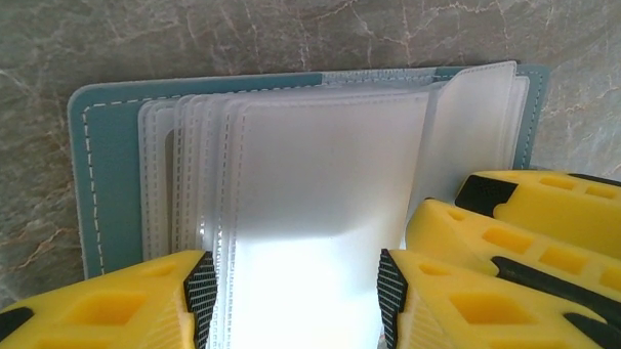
> how far is the open card holder at <106, 169> off the gripper centerline, left or right?
Relative to the jaws, the side-to-side position of the open card holder at <106, 169> is 41mm to the left.
> Is it an upward or downward move in the gripper's image to point at the open card holder at <106, 169>?
Pointing the TCP at the open card holder at <106, 169> means moving it in the image up.
